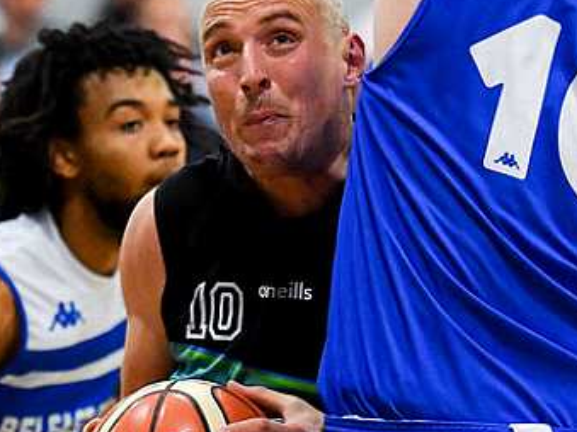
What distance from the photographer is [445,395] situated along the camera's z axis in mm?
6128

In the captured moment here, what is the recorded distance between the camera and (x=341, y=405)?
20.7ft

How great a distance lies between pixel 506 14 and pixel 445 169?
1.00ft

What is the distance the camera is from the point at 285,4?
6866 mm

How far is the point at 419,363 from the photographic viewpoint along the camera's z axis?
6135 mm

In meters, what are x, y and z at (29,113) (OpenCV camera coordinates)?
(-0.67, -0.27, 8.99)

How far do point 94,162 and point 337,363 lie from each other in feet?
8.41

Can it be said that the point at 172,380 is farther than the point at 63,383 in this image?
No

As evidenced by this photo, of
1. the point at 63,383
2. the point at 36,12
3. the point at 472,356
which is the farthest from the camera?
the point at 36,12

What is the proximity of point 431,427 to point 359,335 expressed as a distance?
0.22 meters

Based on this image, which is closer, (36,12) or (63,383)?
(63,383)

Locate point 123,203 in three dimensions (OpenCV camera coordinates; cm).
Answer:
(-42, -3, 878)

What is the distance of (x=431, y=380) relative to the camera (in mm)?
6123

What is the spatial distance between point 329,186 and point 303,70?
38 centimetres

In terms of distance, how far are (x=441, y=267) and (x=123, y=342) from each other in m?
2.99

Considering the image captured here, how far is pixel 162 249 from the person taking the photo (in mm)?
7191

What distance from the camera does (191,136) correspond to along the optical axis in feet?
30.2

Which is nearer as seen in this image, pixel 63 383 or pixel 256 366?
pixel 256 366

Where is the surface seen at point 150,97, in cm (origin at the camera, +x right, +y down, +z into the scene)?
(-35, -30, 877)

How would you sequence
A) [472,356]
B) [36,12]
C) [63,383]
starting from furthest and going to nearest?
[36,12] → [63,383] → [472,356]

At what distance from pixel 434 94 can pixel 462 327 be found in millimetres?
429

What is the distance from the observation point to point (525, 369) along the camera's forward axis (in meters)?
6.20

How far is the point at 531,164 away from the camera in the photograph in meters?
6.22
